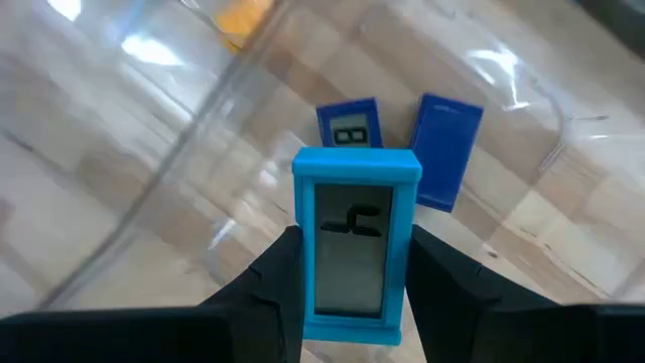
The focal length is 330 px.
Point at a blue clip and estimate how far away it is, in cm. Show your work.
Pixel: (448, 119)
Opposite edges: (426, 205), (453, 100)
Span in pixels = √((453 - 426)² + (205 - 100)²) = 108 px
Real span ≈ 6.0 cm
Distance from the camera = focal length · real span / span in pixels = 330 · 6.0 / 108 = 18.3 cm
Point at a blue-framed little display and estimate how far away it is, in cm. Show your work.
Pixel: (348, 119)
Opposite edges: (319, 130), (378, 121)
Span in pixels = √((378 - 319)² + (130 - 121)²) = 60 px
Real span ≈ 3.4 cm
Distance from the camera = focal length · real span / span in pixels = 330 · 3.4 / 60 = 18.7 cm
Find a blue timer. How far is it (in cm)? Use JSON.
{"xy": [355, 183], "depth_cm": 9.2}
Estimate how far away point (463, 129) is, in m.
0.18
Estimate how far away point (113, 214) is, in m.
0.22
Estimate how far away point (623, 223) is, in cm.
20.2
